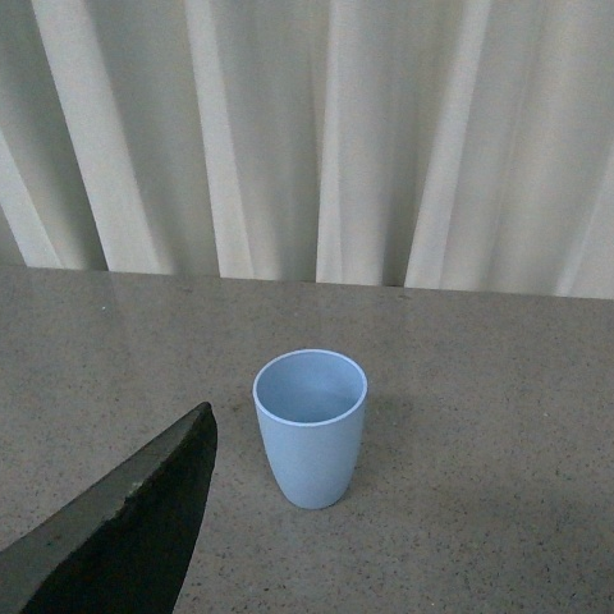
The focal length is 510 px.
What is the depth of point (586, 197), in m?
0.622
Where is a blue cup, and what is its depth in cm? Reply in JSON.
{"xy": [307, 390], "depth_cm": 40.0}
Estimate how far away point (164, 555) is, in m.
0.080
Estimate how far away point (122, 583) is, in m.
0.069
